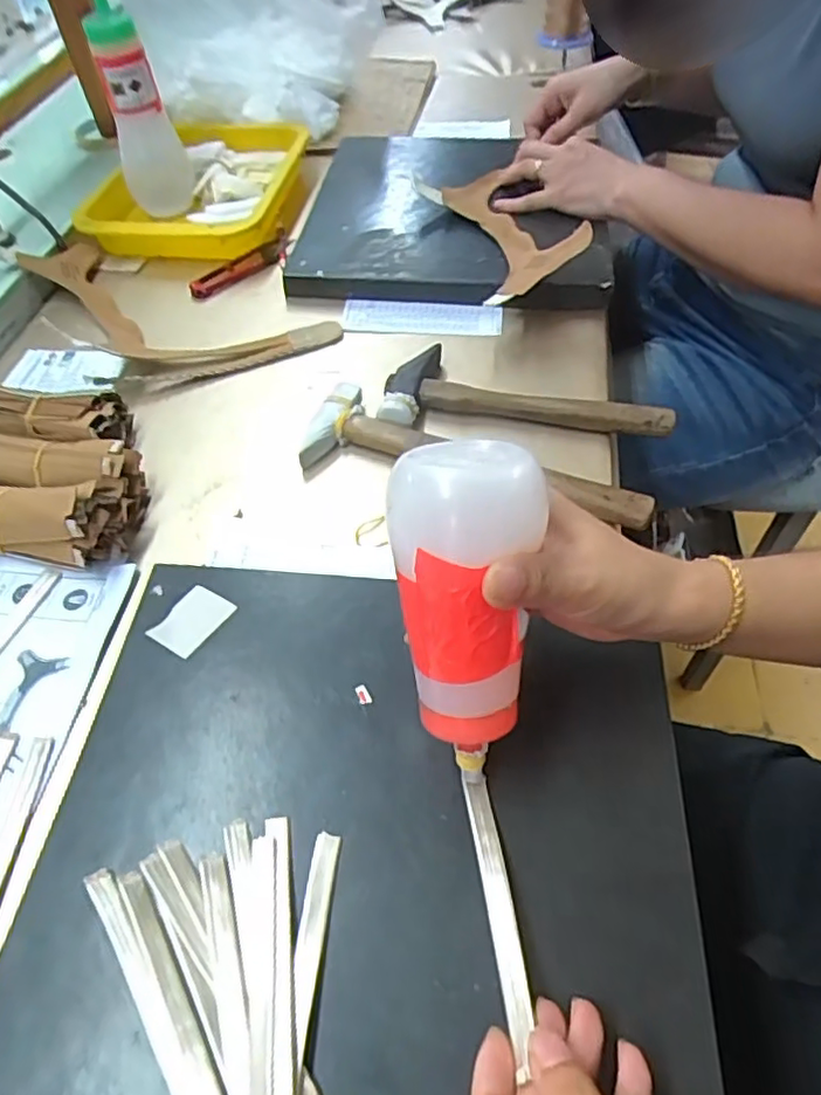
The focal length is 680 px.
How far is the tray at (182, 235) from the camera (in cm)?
73.8
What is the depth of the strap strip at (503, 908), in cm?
29.1
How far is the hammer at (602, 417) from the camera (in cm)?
53.0
